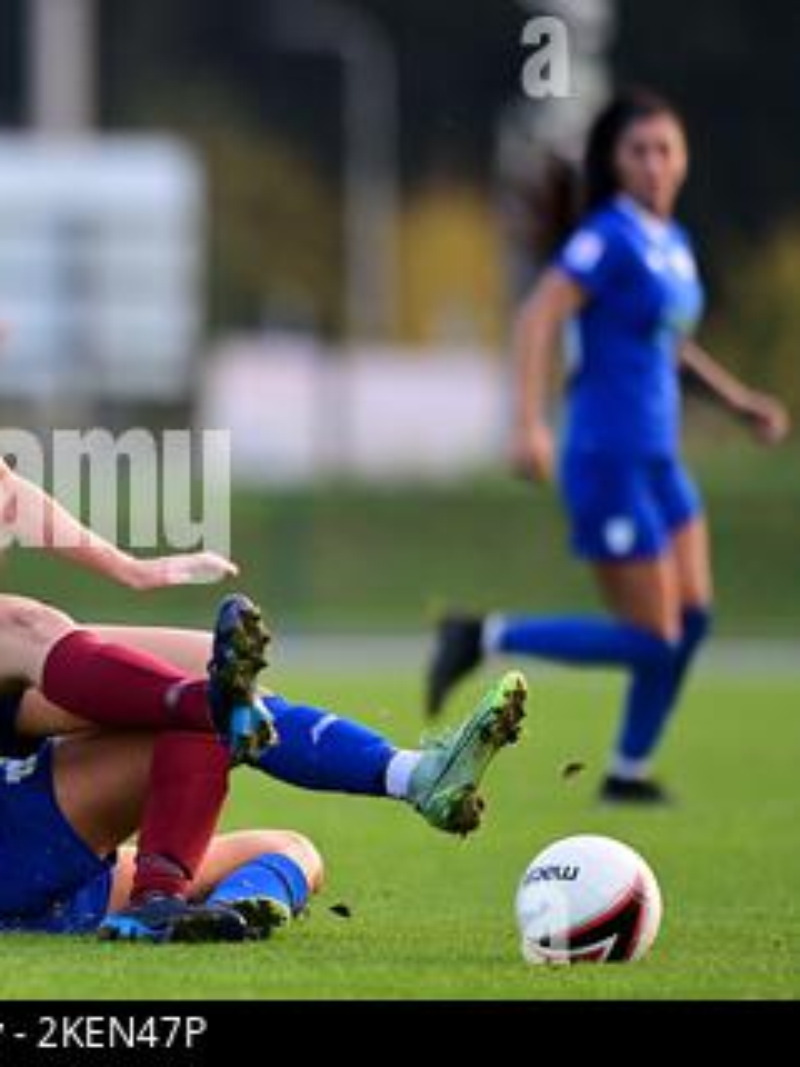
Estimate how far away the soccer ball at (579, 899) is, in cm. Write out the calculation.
Edges: (513, 899), (662, 899)
Physical span ≈ 33.0 cm
Span in the image = 662 - 513 = 149 px
Focal length ≈ 3480 px
Depth = focal length × physical span / span in the image = 3480 × 33.0 / 149 = 770.7 cm
